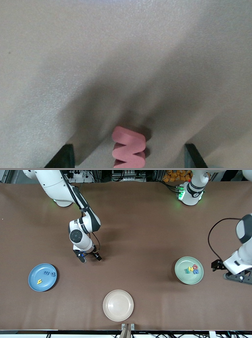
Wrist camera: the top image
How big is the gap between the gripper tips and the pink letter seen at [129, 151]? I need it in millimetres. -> 30 mm.
